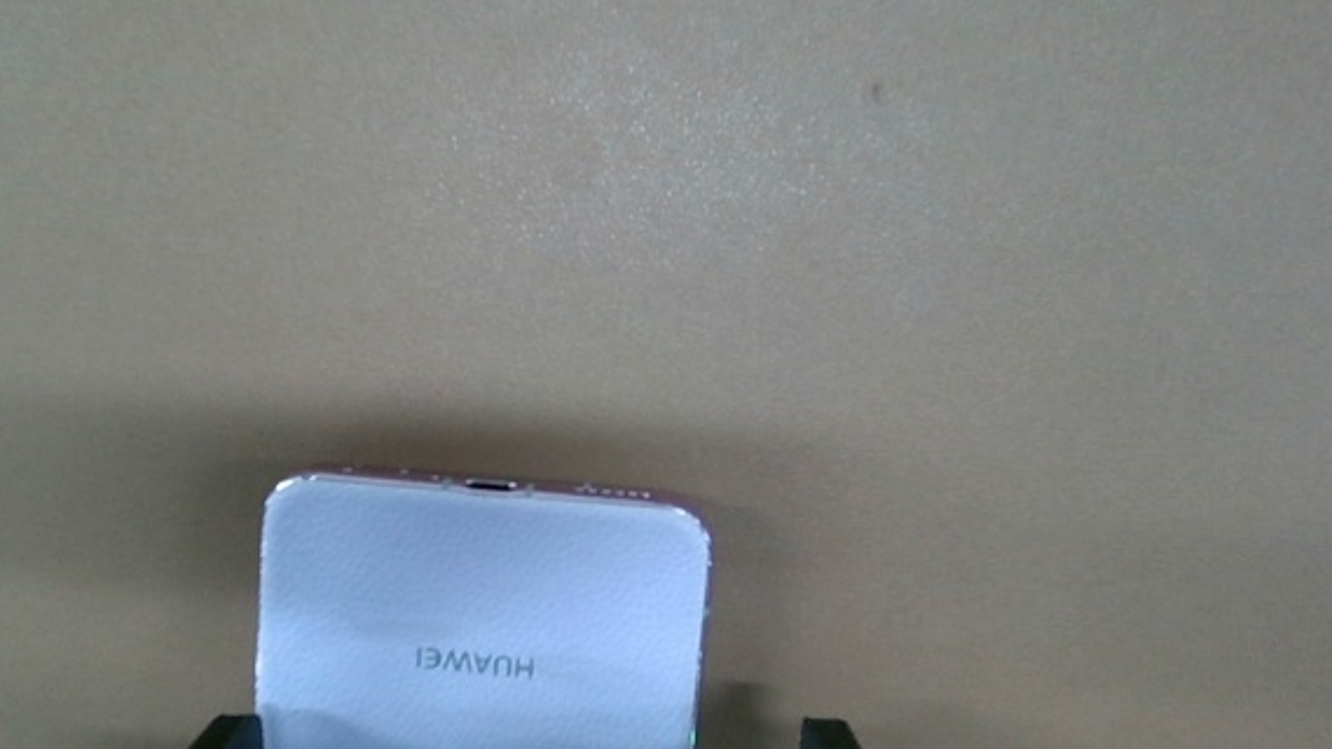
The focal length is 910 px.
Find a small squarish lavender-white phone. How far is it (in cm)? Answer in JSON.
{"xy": [481, 656], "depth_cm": 14.9}
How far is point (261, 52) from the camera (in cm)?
15.3
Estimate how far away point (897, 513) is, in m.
0.165
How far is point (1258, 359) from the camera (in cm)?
16.4
